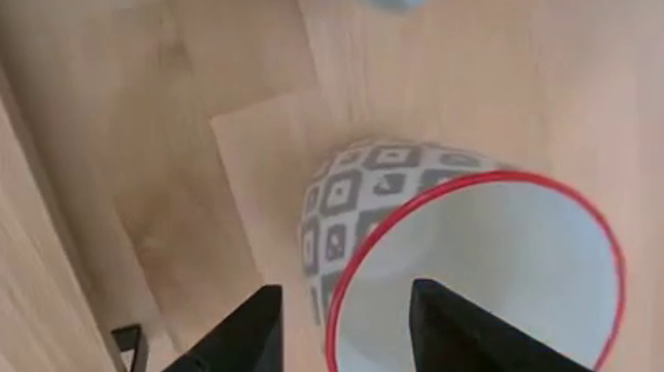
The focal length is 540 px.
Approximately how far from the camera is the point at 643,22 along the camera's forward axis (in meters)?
0.241

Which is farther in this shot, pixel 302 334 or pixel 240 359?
pixel 302 334

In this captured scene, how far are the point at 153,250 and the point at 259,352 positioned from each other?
0.159m

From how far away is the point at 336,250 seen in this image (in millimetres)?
147

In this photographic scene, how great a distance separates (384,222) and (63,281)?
11.3 centimetres

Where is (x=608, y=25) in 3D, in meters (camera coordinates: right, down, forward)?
(0.114, -0.066, 0.238)

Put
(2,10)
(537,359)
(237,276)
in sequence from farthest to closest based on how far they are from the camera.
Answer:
(237,276), (2,10), (537,359)

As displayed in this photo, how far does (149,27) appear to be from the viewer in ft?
0.649

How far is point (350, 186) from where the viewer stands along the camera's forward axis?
171 millimetres

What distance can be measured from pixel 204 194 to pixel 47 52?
3.06 inches

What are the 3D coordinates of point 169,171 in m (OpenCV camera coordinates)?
(-0.065, -0.006, 0.212)

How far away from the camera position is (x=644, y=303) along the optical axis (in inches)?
10.98

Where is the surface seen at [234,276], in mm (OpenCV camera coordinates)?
(-42, 39, 228)

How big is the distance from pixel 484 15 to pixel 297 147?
91mm

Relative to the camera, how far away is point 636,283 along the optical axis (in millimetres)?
275

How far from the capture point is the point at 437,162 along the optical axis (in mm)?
155

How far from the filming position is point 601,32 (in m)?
0.238

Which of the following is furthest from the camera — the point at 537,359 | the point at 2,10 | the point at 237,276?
the point at 237,276

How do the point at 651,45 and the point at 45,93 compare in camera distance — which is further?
the point at 651,45

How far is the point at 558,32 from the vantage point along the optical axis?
234 mm

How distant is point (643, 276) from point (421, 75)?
0.156 m

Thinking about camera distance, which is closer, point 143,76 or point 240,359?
point 240,359

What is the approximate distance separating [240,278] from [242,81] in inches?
3.26
